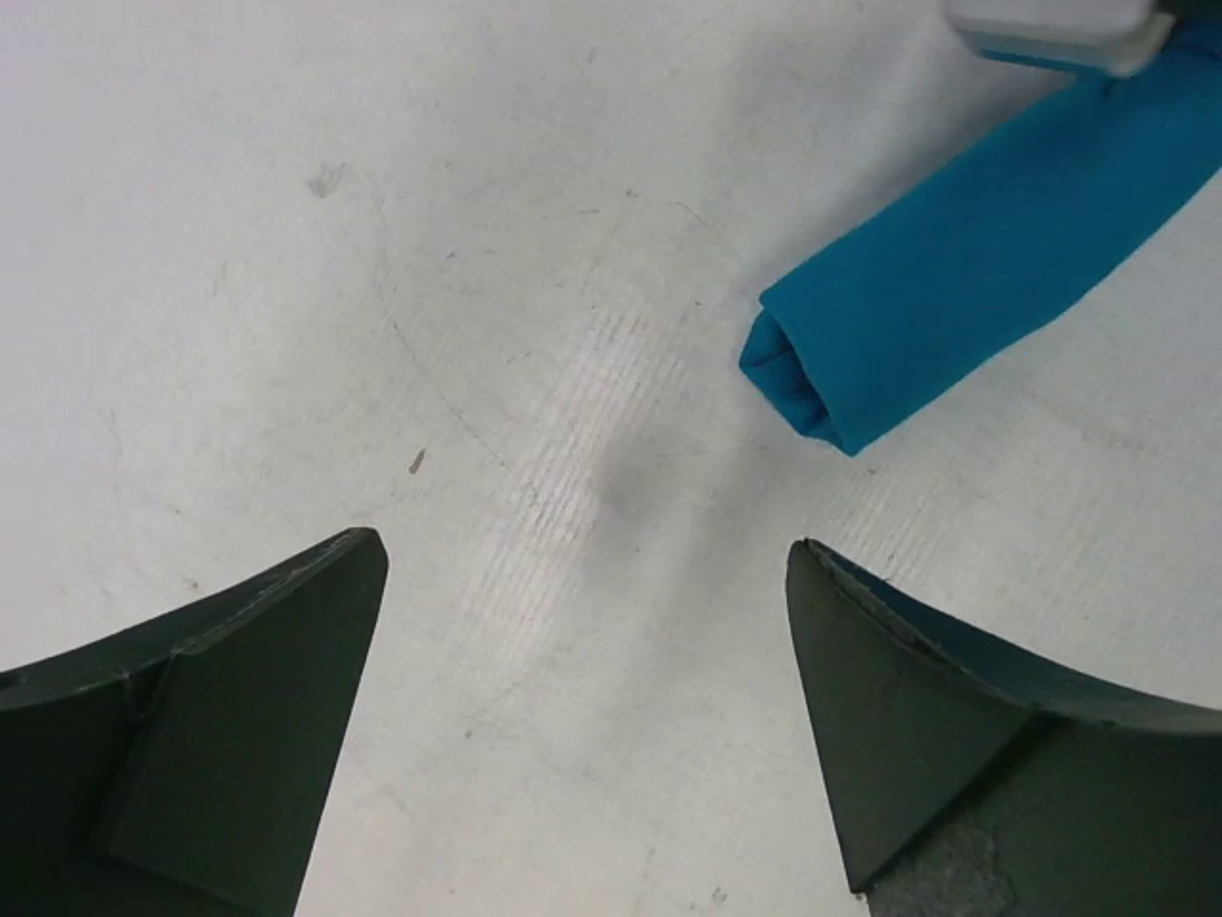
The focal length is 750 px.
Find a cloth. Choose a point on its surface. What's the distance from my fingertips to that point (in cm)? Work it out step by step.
Where the fingertips would meet: at (581, 553), depth ≈ 14.9 cm
Cloth: at (1007, 234), depth ≈ 24.3 cm
Forward = object depth − fingertip depth = 24.3 − 14.9 = 9.4 cm
Right of the fingertips ≈ 13.6 cm
Down from the fingertips ≈ -9.3 cm
Distance = √(forward² + right² + down²) = √(9.4² + 13.6² + (-9.3)²) = 19.0 cm
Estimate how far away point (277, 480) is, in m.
0.338
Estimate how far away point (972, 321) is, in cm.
25.1
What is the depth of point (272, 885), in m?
0.105
